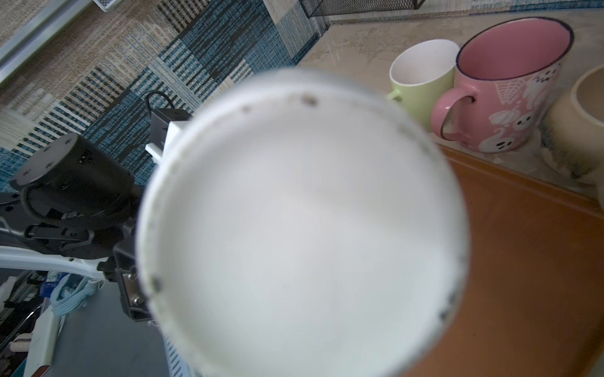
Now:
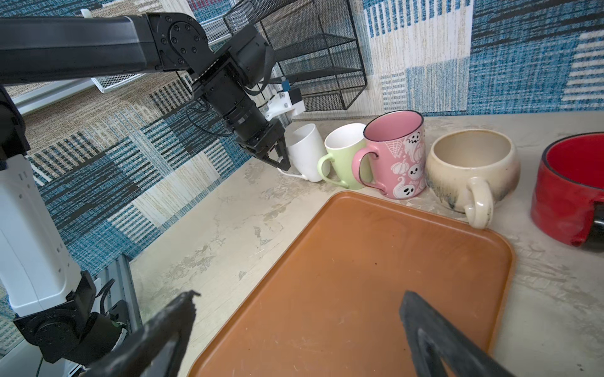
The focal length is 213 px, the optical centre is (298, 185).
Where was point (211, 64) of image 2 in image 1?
moved
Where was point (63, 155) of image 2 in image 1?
[91, 96]
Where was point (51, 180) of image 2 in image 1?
[90, 124]
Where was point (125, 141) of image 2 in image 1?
[146, 72]
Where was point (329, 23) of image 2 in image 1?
out of view
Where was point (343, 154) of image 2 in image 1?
[416, 91]
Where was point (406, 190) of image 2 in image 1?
[500, 144]
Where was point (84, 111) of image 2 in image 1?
[93, 39]
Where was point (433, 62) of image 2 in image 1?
out of view
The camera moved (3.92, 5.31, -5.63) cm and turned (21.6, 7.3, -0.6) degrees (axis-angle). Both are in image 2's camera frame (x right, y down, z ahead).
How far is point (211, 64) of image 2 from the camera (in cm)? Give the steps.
Match in image 1: it moved, so can't triangulate
Depth by eye ≈ 30.1 cm
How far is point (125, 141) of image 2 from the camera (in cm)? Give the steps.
Match in image 1: (146, 72)
Lens distortion: small, but non-square pixels can throw off triangulation
Depth by eye ≈ 59.6 cm
